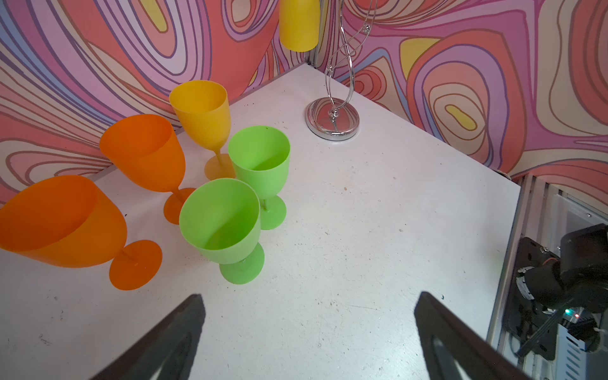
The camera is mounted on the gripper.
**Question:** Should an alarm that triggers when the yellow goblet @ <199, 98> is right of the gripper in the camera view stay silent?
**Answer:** Yes

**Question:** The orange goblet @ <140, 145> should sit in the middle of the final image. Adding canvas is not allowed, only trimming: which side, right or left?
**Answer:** Right

